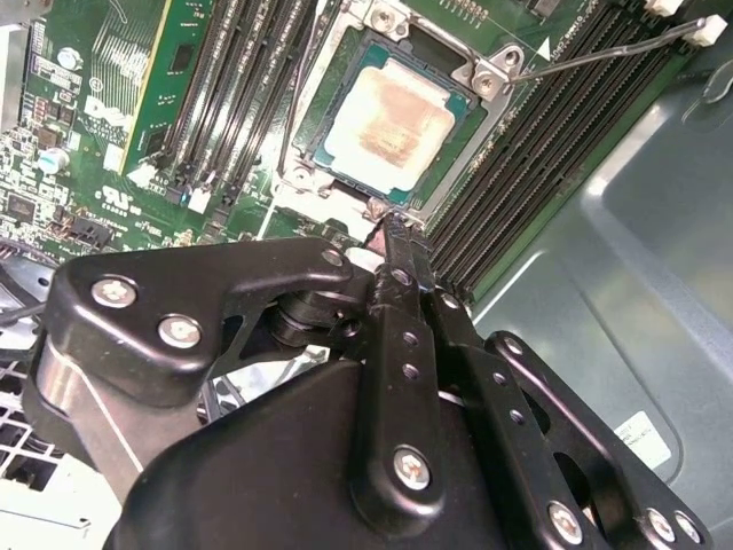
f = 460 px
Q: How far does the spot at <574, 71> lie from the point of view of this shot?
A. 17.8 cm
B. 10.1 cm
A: A. 17.8 cm
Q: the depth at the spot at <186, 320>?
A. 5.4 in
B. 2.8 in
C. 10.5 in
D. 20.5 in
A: B. 2.8 in
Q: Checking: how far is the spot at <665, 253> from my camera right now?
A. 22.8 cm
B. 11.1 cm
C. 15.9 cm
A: C. 15.9 cm
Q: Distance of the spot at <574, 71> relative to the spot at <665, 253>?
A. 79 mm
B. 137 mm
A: A. 79 mm
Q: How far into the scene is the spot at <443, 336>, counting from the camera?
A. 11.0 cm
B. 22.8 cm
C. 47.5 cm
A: A. 11.0 cm
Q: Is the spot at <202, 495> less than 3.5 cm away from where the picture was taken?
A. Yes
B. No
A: B. No
